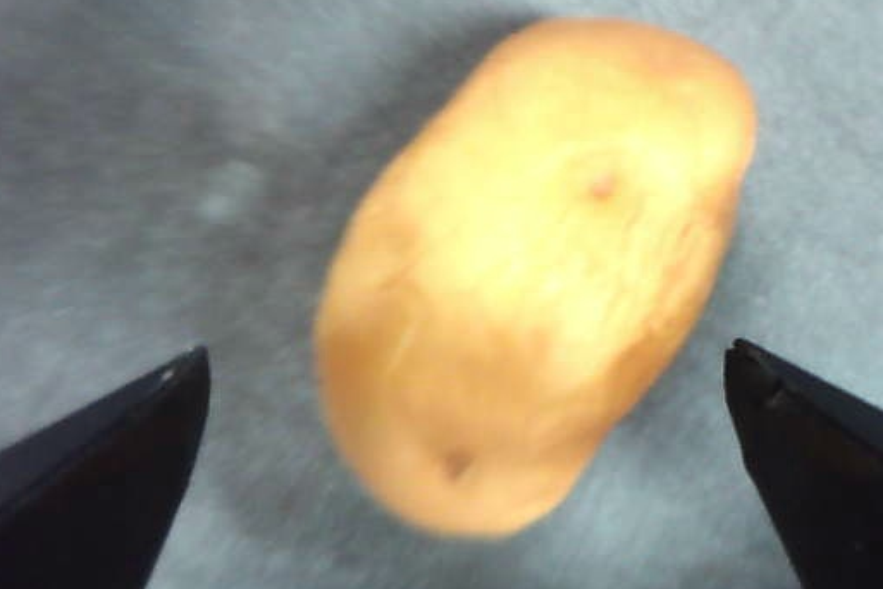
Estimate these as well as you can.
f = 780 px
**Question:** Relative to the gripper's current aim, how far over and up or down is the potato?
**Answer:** 0.3 inches to the right; 0.8 inches up

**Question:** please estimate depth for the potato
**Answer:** 4.6 inches

